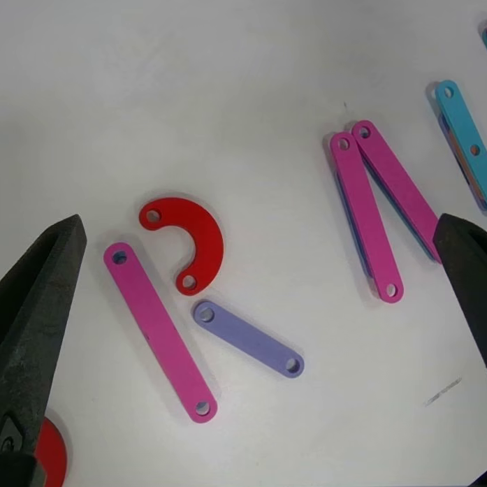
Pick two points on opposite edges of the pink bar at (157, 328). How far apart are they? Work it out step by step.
True span ≈ 13.1 cm
Edge pixels: (112, 244), (208, 420)
Span in the image = sqrt((208 - 112)^2 + (420 - 244)^2) = 200 px
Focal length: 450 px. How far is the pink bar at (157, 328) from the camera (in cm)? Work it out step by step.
Depth = focal length * true span / span in the image = 450 * 13.1 / 200 = 29.5 cm
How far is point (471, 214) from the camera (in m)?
0.36
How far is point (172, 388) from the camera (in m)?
0.30
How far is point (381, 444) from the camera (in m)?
0.33
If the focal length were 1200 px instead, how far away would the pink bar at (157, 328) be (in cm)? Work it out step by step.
Depth = focal length * true span / span in the image = 1200 * 13.1 / 200 = 78.6 cm
